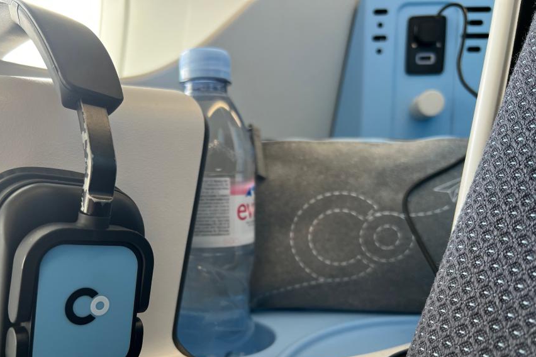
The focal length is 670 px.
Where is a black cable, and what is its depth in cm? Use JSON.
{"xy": [409, 217], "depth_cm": 45.4}
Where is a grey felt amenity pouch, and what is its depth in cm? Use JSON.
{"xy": [353, 223], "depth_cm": 45.9}
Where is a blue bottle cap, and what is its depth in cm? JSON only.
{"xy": [204, 64], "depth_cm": 38.7}
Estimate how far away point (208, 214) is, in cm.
37.8
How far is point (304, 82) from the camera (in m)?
0.614
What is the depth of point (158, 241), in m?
0.318
